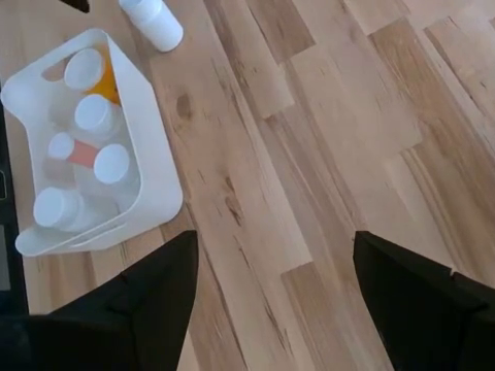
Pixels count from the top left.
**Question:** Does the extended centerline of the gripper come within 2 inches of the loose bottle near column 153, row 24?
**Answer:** no

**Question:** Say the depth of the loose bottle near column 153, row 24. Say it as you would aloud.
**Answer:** fourteen inches

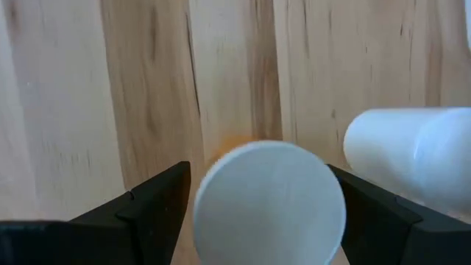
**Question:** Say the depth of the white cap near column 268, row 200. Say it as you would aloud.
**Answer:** three inches

